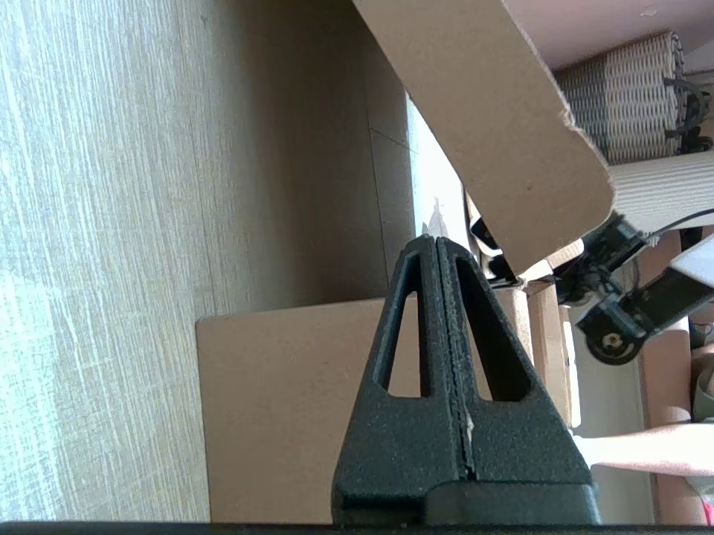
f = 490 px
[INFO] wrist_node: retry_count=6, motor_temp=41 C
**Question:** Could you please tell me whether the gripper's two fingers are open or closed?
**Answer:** Closed, tips together

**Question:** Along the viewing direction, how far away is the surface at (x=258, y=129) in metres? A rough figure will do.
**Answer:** 0.26m

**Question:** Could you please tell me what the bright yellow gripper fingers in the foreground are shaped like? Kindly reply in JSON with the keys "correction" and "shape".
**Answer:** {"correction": "The gripper fingers are black, not bright yellow.", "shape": "tapered, with triangular cut-outs"}

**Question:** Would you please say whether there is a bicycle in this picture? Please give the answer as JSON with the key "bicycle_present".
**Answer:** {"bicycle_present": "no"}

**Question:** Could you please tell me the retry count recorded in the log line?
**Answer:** 6

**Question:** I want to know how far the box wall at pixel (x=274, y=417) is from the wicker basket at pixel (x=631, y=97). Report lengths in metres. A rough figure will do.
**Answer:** 1.17m

